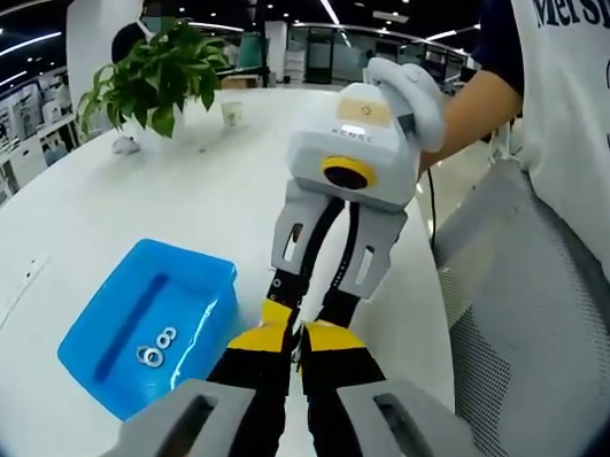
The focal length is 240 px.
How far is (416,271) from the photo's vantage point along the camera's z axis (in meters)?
0.280

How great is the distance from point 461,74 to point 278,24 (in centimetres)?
440.5

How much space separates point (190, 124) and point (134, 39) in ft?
2.523

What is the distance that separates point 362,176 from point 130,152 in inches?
27.85

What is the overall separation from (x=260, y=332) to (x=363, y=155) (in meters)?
0.091

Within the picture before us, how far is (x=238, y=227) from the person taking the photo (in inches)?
12.92

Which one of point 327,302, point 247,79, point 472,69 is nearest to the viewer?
point 327,302

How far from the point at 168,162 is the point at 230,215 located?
0.285 m

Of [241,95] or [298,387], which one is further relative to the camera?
[241,95]

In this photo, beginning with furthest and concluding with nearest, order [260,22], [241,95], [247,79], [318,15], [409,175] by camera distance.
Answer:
1. [318,15]
2. [247,79]
3. [260,22]
4. [241,95]
5. [409,175]

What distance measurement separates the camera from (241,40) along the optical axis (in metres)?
1.227

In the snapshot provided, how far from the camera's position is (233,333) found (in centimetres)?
21.0

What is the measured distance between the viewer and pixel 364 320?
0.747 feet

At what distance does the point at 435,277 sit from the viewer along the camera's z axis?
0.891 ft

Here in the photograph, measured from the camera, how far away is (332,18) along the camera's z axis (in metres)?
4.143

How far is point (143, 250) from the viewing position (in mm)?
218

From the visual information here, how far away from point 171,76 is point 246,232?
1.268ft

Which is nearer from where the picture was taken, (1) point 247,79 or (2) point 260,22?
(2) point 260,22

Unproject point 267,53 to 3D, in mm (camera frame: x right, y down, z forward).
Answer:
(-260, -1254, 1390)

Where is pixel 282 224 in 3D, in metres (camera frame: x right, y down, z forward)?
(-0.016, -0.003, 0.169)

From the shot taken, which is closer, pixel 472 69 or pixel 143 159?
pixel 143 159

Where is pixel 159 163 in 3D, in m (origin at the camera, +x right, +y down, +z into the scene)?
(-0.347, -0.151, 0.485)

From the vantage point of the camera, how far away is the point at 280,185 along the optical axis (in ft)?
1.390
